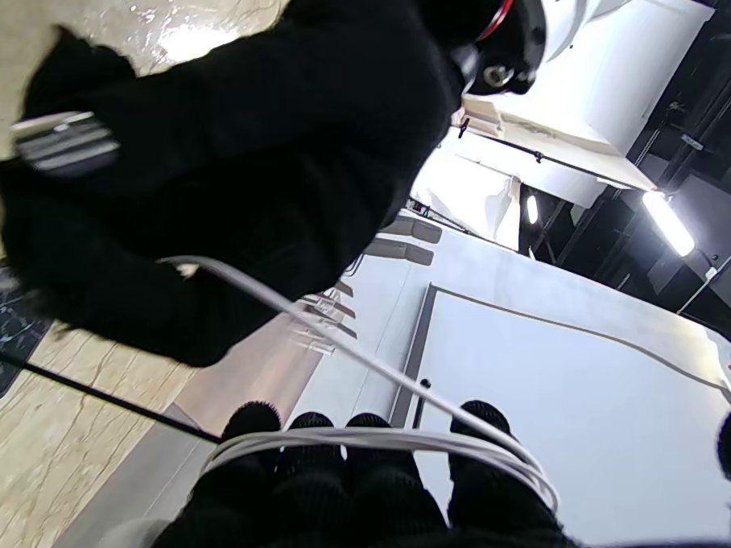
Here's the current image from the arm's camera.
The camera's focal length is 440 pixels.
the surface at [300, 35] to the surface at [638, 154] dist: 570.3 centimetres
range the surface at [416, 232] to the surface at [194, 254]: 123.9 centimetres
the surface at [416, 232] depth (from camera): 133.1 centimetres
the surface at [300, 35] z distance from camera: 11.2 centimetres
